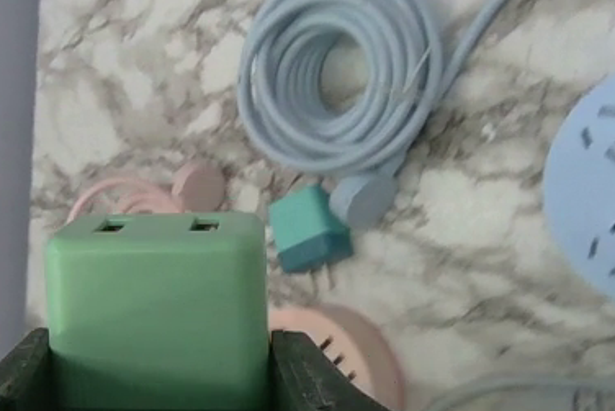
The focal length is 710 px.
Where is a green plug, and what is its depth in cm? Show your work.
Pixel: (159, 334)
Opposite edges: (49, 345), (268, 339)
Size in pixels = √((268 - 49)² + (345 - 339)²) = 219 px
True size ≈ 3.9 cm
Depth = focal length × true size / size in pixels = 710 × 3.9 / 219 = 12.6 cm
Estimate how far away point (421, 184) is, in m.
0.39
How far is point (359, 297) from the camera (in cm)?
42.4
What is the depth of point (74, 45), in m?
0.65
